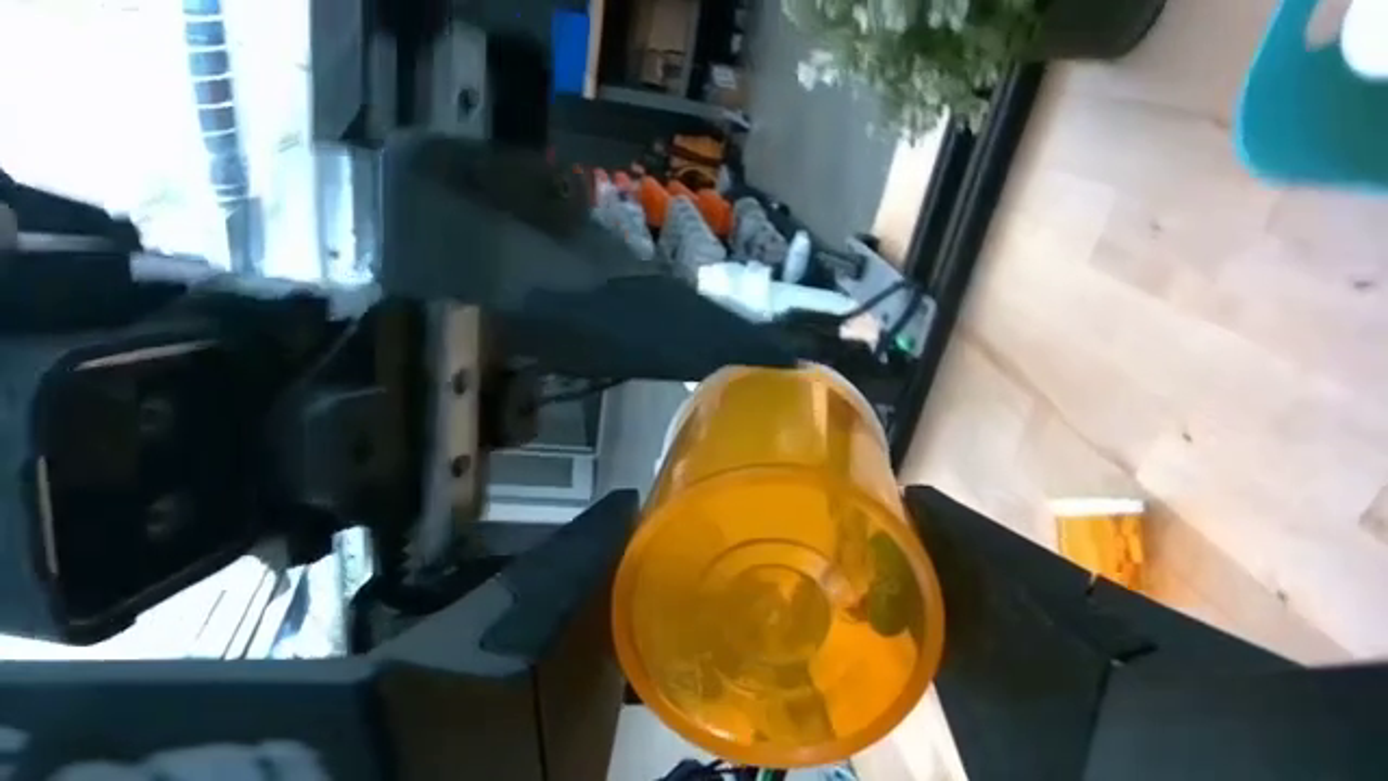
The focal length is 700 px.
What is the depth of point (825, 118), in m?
2.965
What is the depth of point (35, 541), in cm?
10.7
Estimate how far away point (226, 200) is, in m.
3.522
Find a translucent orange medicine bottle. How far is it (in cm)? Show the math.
Pixel: (777, 610)
Edges: (621, 567), (931, 567)
Apparent size = 931 - 621 = 310 px
Physical size: about 3.6 cm
Distance from the camera = focal length * physical size / apparent size = 700 * 3.6 / 310 = 8.1 cm
